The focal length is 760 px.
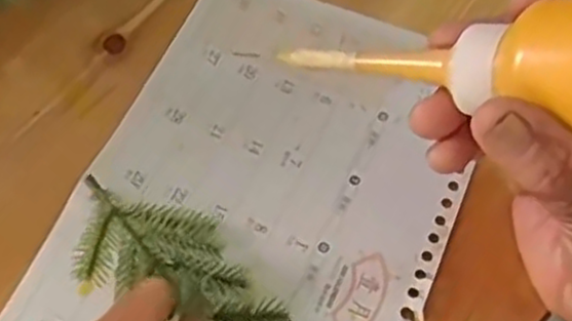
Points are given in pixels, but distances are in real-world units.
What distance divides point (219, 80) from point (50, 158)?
0.077 meters

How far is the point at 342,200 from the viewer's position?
0.302 meters

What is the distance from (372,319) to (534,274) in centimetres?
6.4

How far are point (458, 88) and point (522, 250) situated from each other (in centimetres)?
7.6

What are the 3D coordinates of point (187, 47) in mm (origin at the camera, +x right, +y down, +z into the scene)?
(-43, -49, 335)

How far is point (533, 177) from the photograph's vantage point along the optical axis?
218 mm

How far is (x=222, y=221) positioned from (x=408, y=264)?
73mm

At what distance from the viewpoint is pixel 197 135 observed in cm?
31.5

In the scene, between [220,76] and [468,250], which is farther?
[220,76]

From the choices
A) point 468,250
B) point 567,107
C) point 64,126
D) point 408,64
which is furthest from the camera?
point 64,126

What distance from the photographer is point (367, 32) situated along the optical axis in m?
0.340

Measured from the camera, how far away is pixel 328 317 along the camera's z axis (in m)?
0.277

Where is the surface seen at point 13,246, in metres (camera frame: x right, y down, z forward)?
(-0.106, 0.034, 0.299)

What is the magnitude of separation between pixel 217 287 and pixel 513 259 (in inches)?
4.44

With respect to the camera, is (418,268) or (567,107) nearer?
(567,107)

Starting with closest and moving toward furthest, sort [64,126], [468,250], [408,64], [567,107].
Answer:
1. [567,107]
2. [408,64]
3. [468,250]
4. [64,126]

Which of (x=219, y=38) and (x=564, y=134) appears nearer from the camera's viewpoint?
(x=564, y=134)

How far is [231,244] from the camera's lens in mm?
290

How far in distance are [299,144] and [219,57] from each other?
0.054m

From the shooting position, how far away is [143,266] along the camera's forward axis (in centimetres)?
27.5

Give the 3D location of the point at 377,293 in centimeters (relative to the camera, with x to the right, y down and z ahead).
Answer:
(3.4, 4.9, 28.1)

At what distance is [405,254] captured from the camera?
290 mm

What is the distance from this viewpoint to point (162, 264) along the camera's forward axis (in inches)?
10.71
